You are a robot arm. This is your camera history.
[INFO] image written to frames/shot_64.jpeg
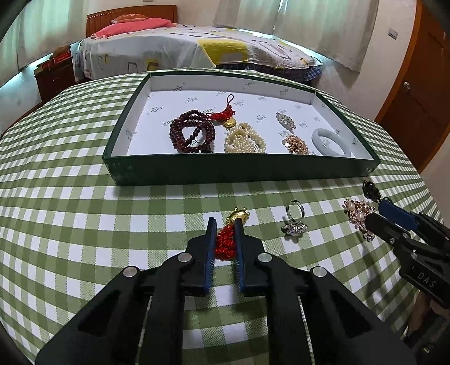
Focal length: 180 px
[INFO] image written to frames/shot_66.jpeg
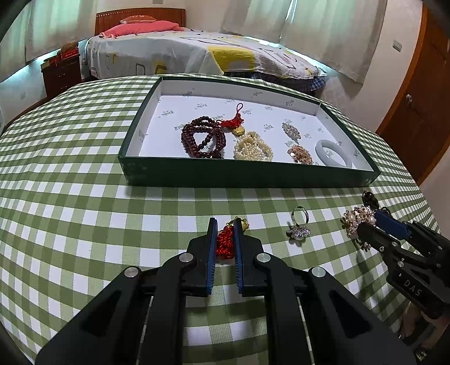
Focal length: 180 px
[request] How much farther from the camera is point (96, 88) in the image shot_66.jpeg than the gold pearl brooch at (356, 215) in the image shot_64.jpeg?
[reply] 12.5 centimetres
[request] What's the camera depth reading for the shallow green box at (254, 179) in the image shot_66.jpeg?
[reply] 16.1 centimetres
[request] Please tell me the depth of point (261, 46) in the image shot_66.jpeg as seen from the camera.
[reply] 95.9 centimetres
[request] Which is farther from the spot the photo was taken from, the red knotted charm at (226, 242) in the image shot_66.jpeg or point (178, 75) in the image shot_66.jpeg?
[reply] Point (178, 75) in the image shot_66.jpeg
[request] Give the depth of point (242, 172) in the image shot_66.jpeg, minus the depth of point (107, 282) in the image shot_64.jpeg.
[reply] 6.2 centimetres
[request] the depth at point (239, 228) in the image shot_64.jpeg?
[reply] 10.7 centimetres
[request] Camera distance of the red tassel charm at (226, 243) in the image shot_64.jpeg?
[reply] 11.5 centimetres
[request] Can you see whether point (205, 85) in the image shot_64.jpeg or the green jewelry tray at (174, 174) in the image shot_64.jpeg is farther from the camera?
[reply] Point (205, 85) in the image shot_64.jpeg
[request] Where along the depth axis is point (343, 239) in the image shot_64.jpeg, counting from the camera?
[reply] 13.8 centimetres
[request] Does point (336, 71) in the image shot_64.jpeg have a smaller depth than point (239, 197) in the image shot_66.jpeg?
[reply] No
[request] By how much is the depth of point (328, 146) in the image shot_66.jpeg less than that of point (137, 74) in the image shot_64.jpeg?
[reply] 5.6 centimetres
